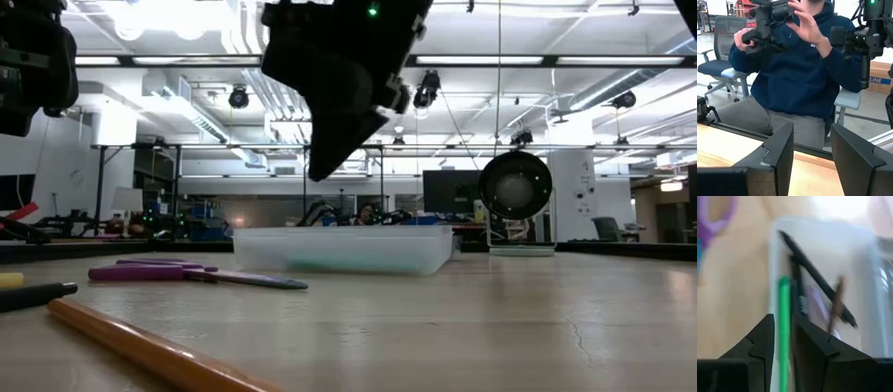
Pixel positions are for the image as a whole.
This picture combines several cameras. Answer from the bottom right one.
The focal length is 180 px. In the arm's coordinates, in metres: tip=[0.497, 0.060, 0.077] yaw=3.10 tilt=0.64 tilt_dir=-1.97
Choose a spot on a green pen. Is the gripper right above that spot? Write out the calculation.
Green pen: pixel (784, 326)
Spot straight below the gripper: (759, 328)
Offset right in the image: about 0.024 m
Offset up in the image: about 0.002 m
Image right, in the arm's axes = (cos(yaw), sin(yaw)) = (cos(3.10), sin(3.10)) = (-0.999, 0.042)
Image up, in the arm's axes = (-sin(yaw), cos(yaw)) = (-0.042, -0.999)
Move = offset right * image right + offset up * image up = 0.024 * (-0.999, 0.042) + 0.002 * (-0.042, -0.999) = (-0.024, -0.001) m
Goal = tip + move = (0.497, 0.060) + (-0.024, -0.001) = (0.473, 0.059) m
Length of the move = sqrt((-0.024)^2 + (-0.001)^2) = 0.024 m
Lined up (within 0.02 m)? 0.024 >= 0.02, so no
